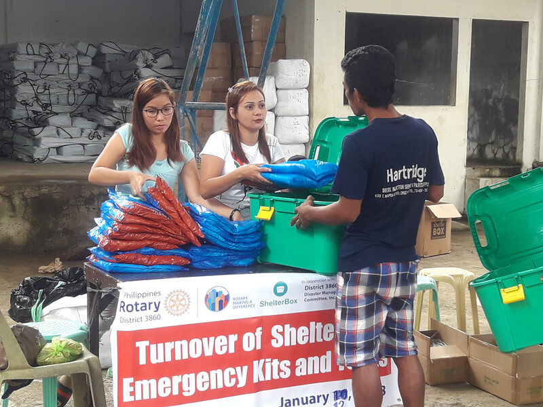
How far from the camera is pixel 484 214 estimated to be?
3238mm

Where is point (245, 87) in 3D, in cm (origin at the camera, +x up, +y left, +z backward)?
(55, 12, -318)

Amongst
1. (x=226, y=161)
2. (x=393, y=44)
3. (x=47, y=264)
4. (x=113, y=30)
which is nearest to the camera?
(x=226, y=161)

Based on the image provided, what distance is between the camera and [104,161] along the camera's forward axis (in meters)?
3.01

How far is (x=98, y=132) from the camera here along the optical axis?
872 cm

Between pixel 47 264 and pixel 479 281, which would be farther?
pixel 47 264

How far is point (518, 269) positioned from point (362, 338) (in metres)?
1.15

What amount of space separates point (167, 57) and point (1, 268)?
3.77m

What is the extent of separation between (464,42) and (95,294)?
21.4 feet

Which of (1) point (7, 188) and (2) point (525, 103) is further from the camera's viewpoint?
(2) point (525, 103)

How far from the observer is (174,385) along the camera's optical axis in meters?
2.53

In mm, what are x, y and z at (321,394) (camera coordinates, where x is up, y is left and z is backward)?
(-807, -211, -2809)

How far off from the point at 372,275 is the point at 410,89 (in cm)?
643

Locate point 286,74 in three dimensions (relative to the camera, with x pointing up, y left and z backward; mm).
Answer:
(1336, -152, -6910)

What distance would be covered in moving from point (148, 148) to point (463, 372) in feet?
6.67

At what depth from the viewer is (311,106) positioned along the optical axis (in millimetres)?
7195

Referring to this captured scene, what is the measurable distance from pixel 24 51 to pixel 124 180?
6565 mm

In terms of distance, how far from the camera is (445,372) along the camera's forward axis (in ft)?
11.6

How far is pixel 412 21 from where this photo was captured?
8289 millimetres

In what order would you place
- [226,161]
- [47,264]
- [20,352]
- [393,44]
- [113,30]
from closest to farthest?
[20,352] < [226,161] < [47,264] < [393,44] < [113,30]

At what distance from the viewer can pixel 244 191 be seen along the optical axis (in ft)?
10.4

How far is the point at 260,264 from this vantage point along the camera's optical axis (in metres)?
2.88

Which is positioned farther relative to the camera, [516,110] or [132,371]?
[516,110]
